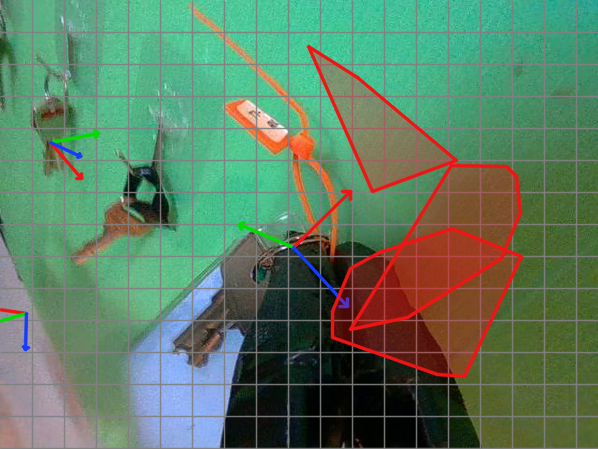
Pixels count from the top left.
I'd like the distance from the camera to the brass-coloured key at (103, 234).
about 17.0 cm
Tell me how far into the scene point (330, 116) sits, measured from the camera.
about 10.0 cm
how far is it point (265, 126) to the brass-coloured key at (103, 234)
about 10.7 cm
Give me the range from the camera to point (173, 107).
about 14.6 cm
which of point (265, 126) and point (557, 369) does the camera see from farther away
point (265, 126)
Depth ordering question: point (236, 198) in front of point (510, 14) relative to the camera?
no
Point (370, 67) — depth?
about 9.1 cm
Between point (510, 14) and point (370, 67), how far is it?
about 3.0 cm
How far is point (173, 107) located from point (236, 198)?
about 4.7 cm
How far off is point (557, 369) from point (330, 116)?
about 7.8 cm
